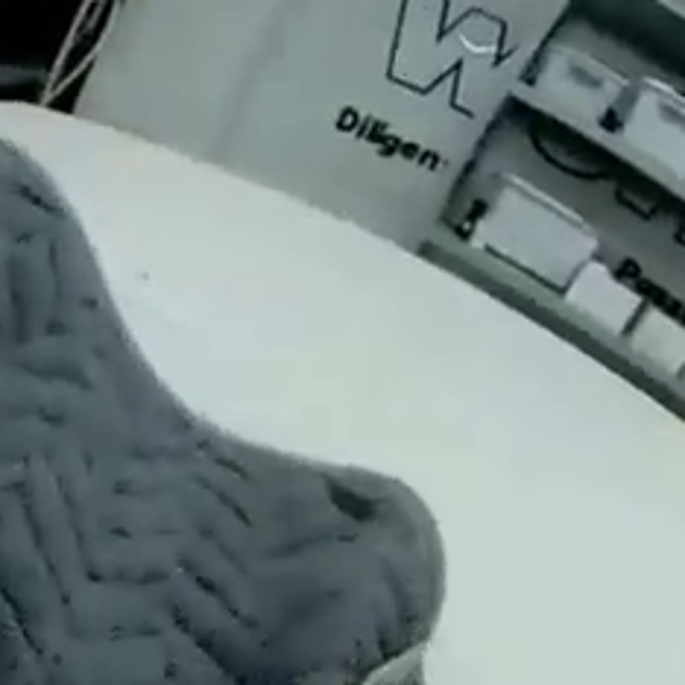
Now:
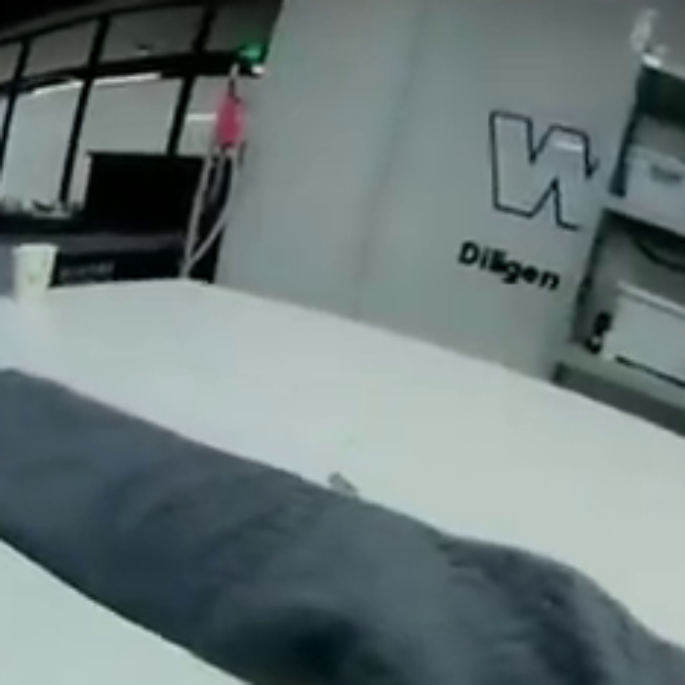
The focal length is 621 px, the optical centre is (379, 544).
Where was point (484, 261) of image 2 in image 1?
[362, 130]
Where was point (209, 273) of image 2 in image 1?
[65, 107]
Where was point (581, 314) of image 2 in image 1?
[455, 197]
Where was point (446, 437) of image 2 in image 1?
[264, 291]
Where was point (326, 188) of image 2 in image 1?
[209, 35]
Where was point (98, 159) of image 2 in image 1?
out of view
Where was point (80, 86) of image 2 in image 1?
out of view
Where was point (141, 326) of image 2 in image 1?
out of view
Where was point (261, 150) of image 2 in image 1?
out of view
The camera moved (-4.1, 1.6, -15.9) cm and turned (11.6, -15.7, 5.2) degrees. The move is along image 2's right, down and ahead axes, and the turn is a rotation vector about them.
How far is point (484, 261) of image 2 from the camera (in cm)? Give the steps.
In image 1: (362, 130)
Lens distortion: too large to triangulate
Depth ≈ 250.6 cm
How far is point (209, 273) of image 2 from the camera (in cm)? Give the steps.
In image 1: (65, 107)
Lens distortion: too large to triangulate
Depth ≈ 271.2 cm
